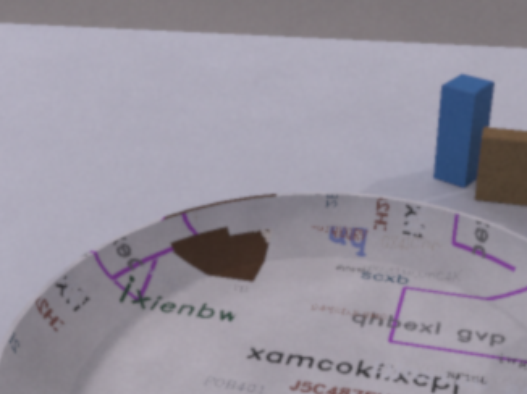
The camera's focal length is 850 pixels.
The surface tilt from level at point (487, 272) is 43 degrees.
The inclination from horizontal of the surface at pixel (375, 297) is 0 degrees.
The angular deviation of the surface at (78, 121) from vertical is 90 degrees.
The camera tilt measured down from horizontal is 28 degrees.
